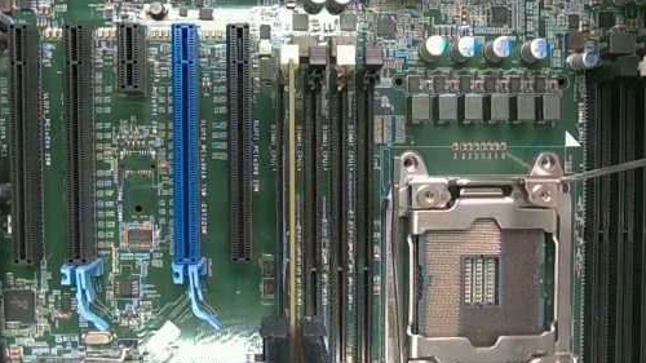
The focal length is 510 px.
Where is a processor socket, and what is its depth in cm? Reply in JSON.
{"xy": [479, 244], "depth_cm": 20.2}
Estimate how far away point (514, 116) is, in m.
0.201
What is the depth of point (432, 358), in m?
0.201
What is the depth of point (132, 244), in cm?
20.1
